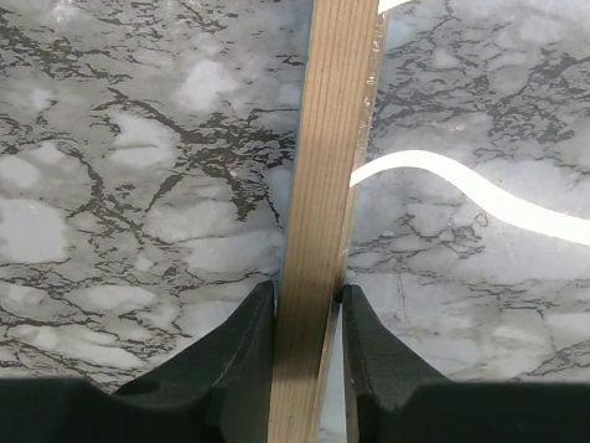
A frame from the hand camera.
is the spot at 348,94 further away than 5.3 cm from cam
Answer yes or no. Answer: yes
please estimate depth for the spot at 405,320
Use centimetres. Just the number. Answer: 16
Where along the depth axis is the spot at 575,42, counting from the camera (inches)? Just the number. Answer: 5
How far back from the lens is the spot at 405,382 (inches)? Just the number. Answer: 3
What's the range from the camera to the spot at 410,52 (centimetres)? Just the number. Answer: 13
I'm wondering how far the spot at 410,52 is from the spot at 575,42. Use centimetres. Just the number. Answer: 4
